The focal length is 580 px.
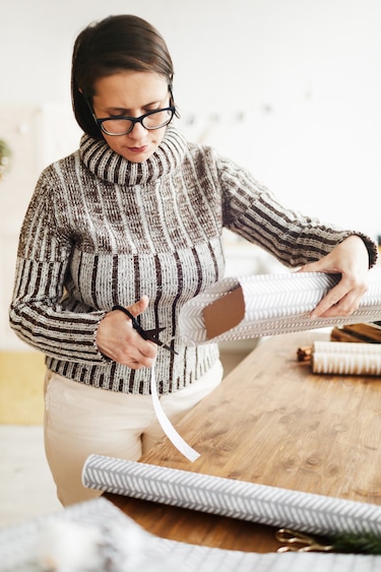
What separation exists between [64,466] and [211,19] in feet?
14.3

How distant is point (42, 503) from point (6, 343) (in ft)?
8.28

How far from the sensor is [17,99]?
17.0 feet

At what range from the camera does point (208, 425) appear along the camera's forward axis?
1.09m

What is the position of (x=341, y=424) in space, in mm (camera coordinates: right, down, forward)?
(290, 265, 1103)

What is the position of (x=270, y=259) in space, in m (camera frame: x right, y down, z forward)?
(0.61, -0.20, 4.36)

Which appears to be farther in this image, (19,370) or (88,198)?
(19,370)

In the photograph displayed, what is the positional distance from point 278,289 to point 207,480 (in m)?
0.29

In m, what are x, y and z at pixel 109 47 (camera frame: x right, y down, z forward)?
(-0.16, -0.48, 1.16)

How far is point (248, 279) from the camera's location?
0.84m

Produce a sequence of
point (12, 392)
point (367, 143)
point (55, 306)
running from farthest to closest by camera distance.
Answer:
point (367, 143) > point (12, 392) > point (55, 306)

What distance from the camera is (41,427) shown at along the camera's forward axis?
3434mm

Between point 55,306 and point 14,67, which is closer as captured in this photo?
point 55,306

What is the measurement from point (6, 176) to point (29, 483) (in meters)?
2.73

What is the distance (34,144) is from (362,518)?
4447mm

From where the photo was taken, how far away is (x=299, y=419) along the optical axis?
112 centimetres

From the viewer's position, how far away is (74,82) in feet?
4.20

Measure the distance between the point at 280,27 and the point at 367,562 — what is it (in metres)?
4.72

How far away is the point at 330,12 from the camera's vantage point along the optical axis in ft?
15.0

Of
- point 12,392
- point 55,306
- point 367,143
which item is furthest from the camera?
point 367,143

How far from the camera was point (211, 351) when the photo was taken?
1.47 m

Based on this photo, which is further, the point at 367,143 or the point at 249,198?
the point at 367,143

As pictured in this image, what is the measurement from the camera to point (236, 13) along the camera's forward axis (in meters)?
4.72
